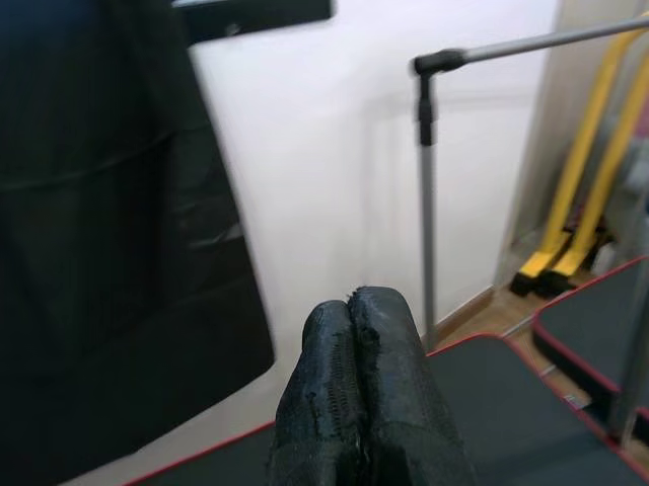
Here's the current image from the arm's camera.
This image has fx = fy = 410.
* **point 617,229 depth estimate:** 1066 mm.
* **dist point 589,139 to point 394,379:** 1158 mm.
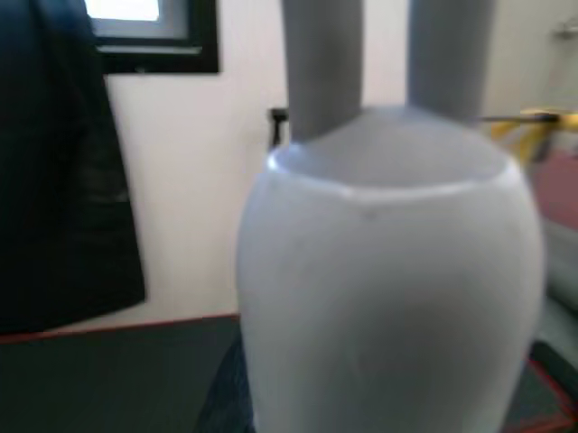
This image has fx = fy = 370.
* **point 357,35 depth estimate:** 74 mm.
* **dist point 305,159 to point 92,230:** 691 mm.
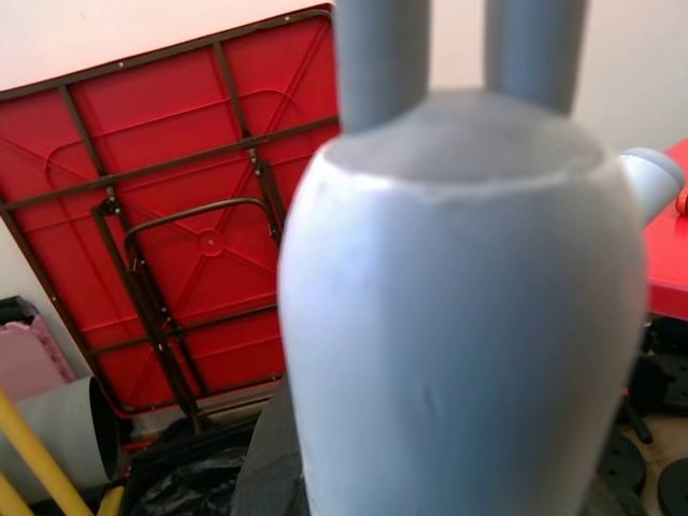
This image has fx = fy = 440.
* **point 433,366 depth estimate:** 61 mm.
* **dist point 286,492 to point 189,278:** 996 mm.
